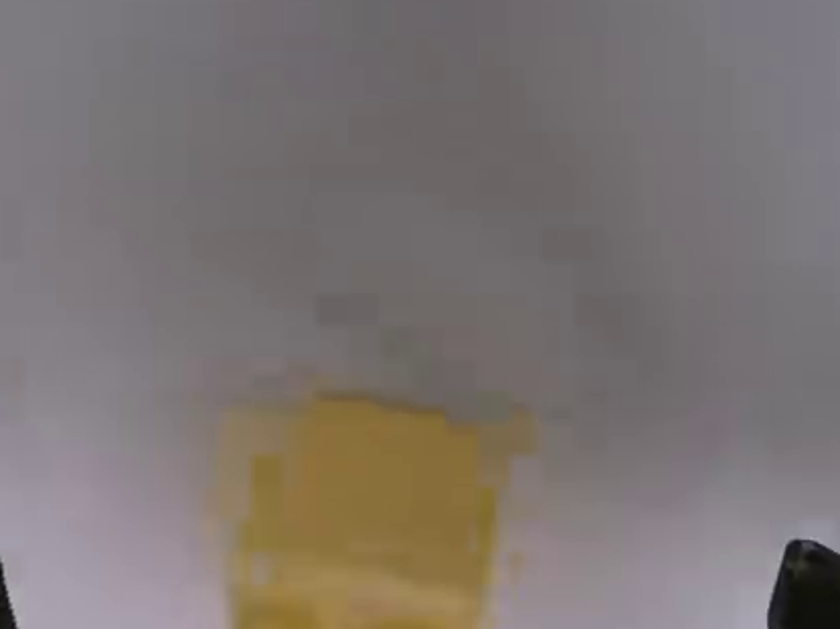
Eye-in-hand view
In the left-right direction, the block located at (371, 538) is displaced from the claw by 0.1 inches to the left.
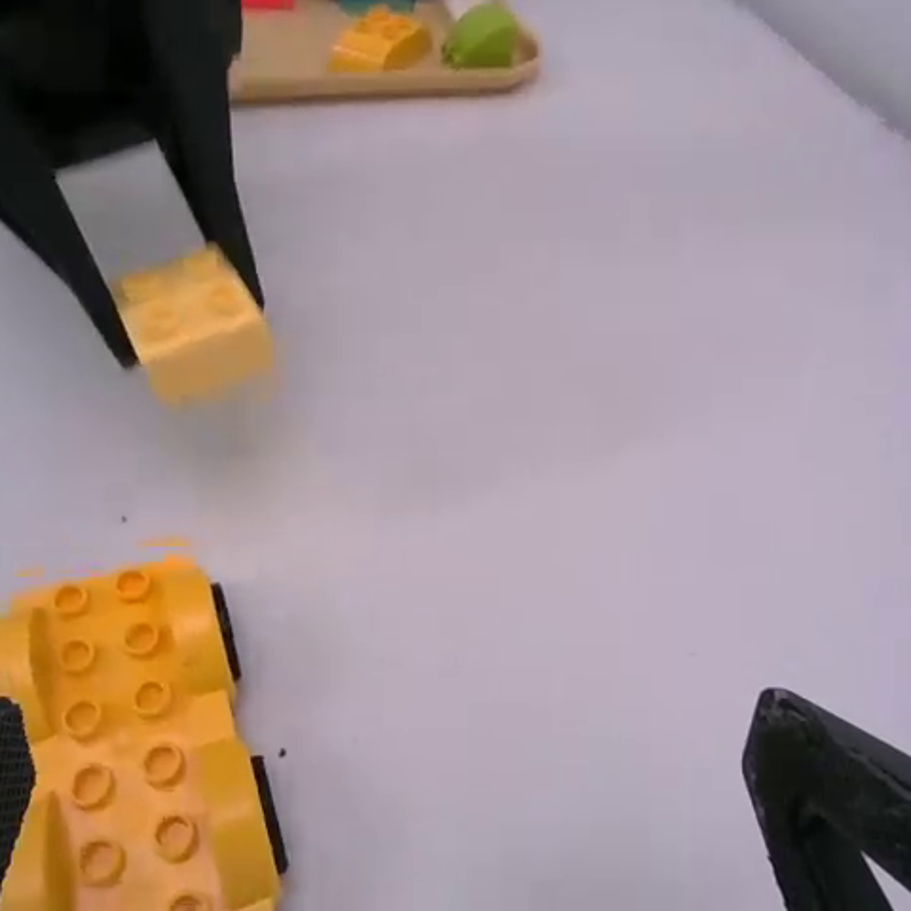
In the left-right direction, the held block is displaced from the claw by 1.9 inches to the left.
